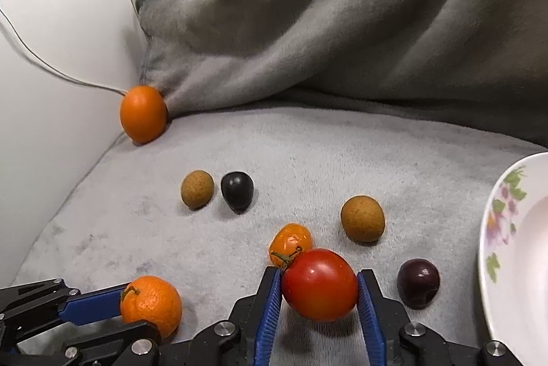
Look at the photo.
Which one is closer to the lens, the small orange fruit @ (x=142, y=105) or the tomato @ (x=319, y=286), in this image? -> It's the tomato.
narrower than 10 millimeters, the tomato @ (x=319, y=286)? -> no
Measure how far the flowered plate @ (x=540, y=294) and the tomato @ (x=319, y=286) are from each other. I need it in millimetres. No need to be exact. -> Just about 121 millimeters.
